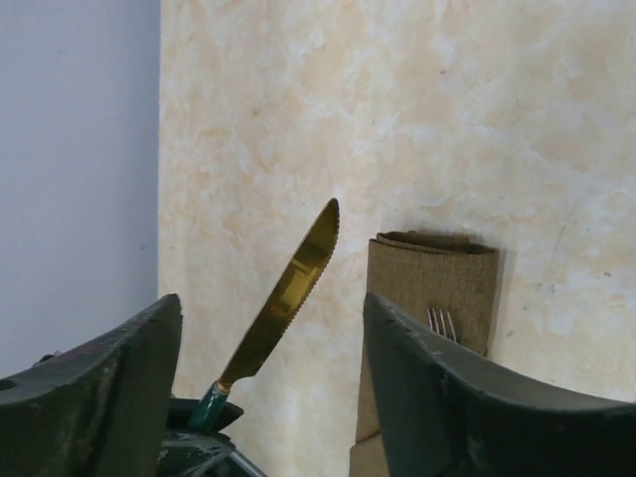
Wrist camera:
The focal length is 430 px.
Question: distance camera point 486,62
[A] 10.8cm [B] 6.8cm [C] 27.8cm [D] 17.4cm
Answer: C

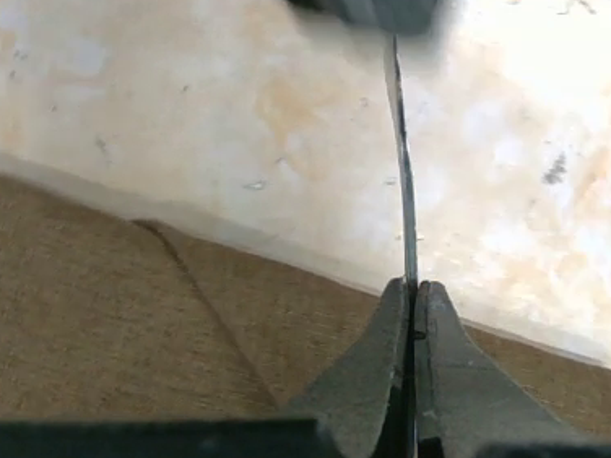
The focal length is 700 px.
Question: distance camera point 225,369
[A] 63.3cm [B] 38.0cm [C] 22.9cm
Answer: C

